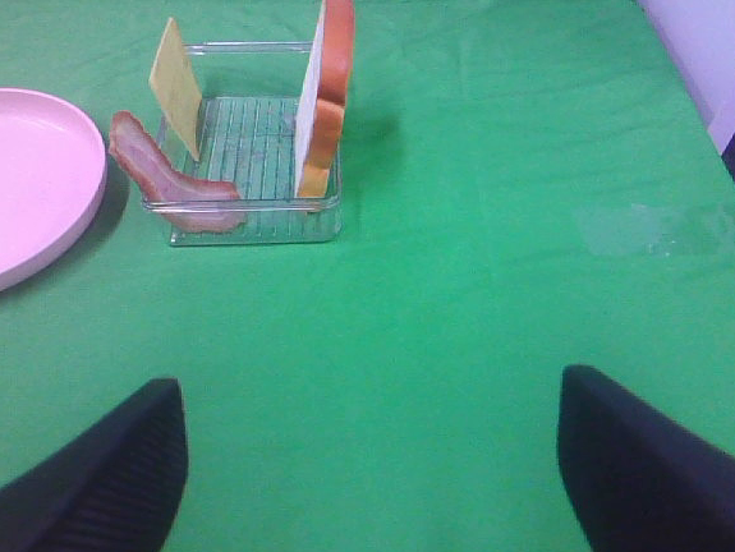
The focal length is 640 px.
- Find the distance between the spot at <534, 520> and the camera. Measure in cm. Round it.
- 35 cm
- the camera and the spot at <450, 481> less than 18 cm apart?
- no
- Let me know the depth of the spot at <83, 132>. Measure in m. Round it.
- 0.50 m
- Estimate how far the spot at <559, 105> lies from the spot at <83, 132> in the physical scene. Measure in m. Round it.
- 0.40 m
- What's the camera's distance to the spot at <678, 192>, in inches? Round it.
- 20 in
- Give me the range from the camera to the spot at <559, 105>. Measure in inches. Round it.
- 22 in
